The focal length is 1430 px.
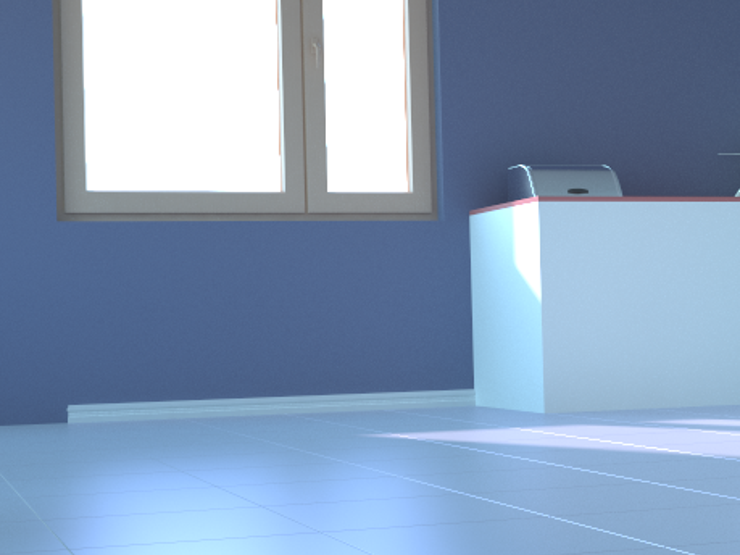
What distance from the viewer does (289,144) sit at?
5359 millimetres

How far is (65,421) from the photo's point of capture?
500 centimetres

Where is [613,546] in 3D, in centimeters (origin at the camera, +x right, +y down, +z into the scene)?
(34, 38, 201)

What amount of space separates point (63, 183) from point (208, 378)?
0.88 metres

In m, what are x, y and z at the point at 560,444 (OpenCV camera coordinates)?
(0.49, 0.43, 3.69)

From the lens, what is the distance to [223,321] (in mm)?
5204

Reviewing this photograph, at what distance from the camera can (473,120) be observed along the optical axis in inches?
219

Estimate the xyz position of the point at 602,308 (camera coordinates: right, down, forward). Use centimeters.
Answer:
(81, 11, 504)

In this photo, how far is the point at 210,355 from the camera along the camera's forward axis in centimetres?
518

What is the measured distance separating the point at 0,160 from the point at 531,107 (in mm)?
2056

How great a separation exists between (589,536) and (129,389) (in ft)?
10.5

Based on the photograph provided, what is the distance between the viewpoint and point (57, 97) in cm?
510

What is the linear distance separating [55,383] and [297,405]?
2.92 feet

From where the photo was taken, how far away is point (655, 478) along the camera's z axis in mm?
2859

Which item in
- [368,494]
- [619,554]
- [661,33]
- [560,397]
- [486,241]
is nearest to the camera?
[619,554]

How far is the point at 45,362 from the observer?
499 centimetres

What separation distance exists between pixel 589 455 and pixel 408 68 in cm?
251

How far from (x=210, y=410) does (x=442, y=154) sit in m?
1.33

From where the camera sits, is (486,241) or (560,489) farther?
(486,241)

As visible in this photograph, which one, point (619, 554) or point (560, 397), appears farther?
point (560, 397)

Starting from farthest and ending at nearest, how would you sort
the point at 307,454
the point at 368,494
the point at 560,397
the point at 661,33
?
the point at 661,33, the point at 560,397, the point at 307,454, the point at 368,494

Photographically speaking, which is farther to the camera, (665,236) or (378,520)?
(665,236)

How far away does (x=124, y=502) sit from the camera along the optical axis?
2631 mm
